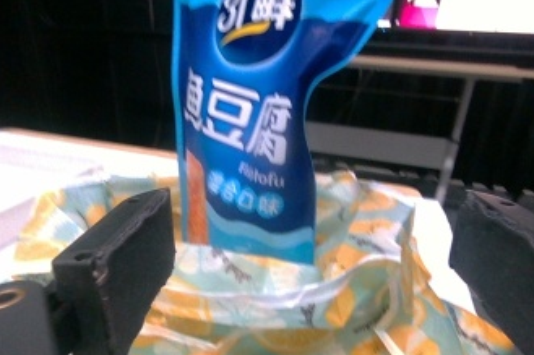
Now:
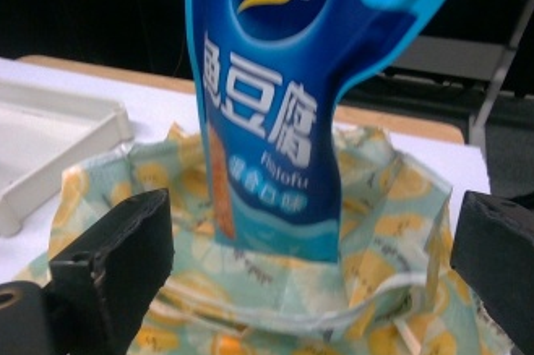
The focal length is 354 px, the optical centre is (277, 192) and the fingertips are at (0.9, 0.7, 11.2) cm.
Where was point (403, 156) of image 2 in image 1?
[368, 185]
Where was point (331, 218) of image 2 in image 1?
[307, 225]
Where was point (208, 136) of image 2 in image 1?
[186, 169]
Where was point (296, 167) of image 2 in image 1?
[273, 165]
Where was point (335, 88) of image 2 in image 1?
[306, 86]
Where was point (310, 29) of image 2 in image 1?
[285, 50]
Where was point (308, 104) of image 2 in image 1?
[282, 104]
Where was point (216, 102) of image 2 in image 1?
[197, 126]
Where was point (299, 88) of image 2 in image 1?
[274, 96]
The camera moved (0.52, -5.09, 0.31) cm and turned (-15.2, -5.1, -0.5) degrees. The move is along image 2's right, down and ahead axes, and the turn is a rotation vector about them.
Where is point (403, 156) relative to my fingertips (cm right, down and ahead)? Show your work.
In image 1: (368, 185)
Lens distortion: small
Without the rotation = (368, 185) rotated by (15.2, 5.1, 0.5) degrees = (408, 88)
Shift in y = 88 - 156 = -68 px
Pixels from centre = 88 - 192 = -104 px
Depth = (focal length * move down - pixels from centre * move ahead) / shift = (354 * (-5.09) - (-104) * 0.31) / (-68) = (-1801.86 - (-32.24)) / (-68) = -1769.62 / (-68) = 26.0 cm
Right of the camera = (x - centre x) * depth / focal length = (403 - 277) * 26.0 / 354 = 9.3 cm
Down from the camera = (y - centre y) * depth / focal length = (156 - 192) * 26.0 / 354 = -2.6 cm
From the fingertips = (right, down, depth) - fingertips = (9.3, -2.6, 26.0) - (0.9, 0.7, 11.2) = (8.4, -3.3, 14.8) cm
Between the fingers? no
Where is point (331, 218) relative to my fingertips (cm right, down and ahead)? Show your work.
In image 1: (307, 225)
Lens distortion: small
Without the rotation = (307, 225) rotated by (15.2, 5.1, 0.5) degrees = (340, 131)
Shift in y = 131 - 218 = -87 px
Pixels from centre = 131 - 192 = -61 px
Depth = (focal length * move down - pixels from centre * move ahead) / shift = (354 * (-5.09) - (-61) * 0.31) / (-87) = (-1801.86 - (-18.91)) / (-87) = -1782.95 / (-87) = 20.5 cm
Right of the camera = (x - centre x) * depth / focal length = (331 - 277) * 20.5 / 354 = 3.1 cm
Down from the camera = (y - centre y) * depth / focal length = (218 - 192) * 20.5 / 354 = 1.5 cm
From the fingertips = (right, down, depth) - fingertips = (3.1, 1.5, 20.5) - (0.9, 0.7, 11.2) = (2.2, 0.8, 9.3) cm
Between the fingers? no
